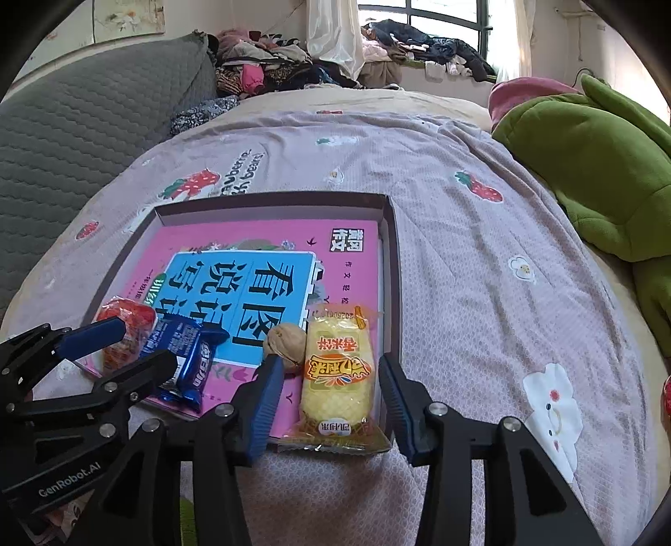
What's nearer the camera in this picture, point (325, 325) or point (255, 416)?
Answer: Of point (255, 416) and point (325, 325), the one nearer the lens is point (255, 416).
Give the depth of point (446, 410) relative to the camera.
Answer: Point (446, 410) appears at a camera distance of 0.074 metres.
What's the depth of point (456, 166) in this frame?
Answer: Judging by eye, point (456, 166) is 0.326 metres from the camera.
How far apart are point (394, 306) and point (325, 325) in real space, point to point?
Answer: The distance of point (394, 306) from point (325, 325) is about 0.050 metres.
